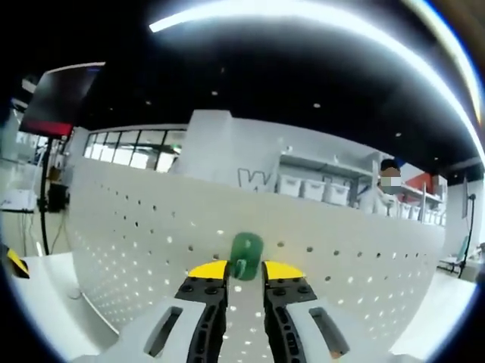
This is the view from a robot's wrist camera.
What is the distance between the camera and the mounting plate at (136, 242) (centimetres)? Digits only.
14.9

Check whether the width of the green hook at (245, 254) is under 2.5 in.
Yes

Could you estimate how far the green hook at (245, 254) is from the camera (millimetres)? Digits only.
121

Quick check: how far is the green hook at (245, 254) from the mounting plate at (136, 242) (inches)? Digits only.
5.1

